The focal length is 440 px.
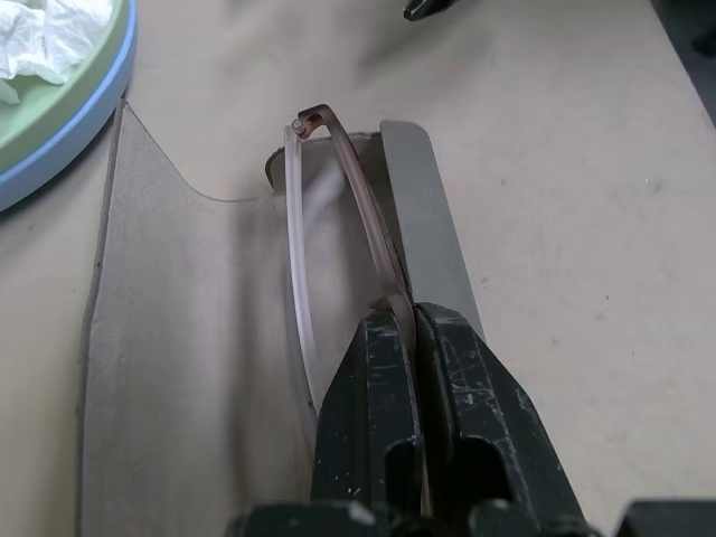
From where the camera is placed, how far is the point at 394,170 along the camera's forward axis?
13.0 cm

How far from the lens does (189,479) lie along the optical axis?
117 millimetres

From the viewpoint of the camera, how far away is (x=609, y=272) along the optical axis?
0.149 m

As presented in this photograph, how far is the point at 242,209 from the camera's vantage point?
16.4 cm

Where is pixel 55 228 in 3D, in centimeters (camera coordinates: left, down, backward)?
(11.1, -1.5, -16.0)

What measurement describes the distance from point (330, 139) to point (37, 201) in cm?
11.8

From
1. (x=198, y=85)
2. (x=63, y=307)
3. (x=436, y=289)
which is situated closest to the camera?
(x=436, y=289)

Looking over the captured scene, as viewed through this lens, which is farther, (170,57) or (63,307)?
(170,57)

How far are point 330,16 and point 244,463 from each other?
19.7 cm

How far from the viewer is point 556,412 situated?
131 mm

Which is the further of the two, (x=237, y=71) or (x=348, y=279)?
(x=237, y=71)

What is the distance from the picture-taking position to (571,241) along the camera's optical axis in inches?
6.08

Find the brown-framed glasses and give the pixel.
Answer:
(366, 205)

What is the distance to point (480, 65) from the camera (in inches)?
7.60

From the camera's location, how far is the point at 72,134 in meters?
0.161

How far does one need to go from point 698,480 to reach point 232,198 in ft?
0.571

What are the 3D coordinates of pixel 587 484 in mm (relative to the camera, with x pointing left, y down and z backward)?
(-65, 61, -124)

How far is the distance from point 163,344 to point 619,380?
0.137 meters
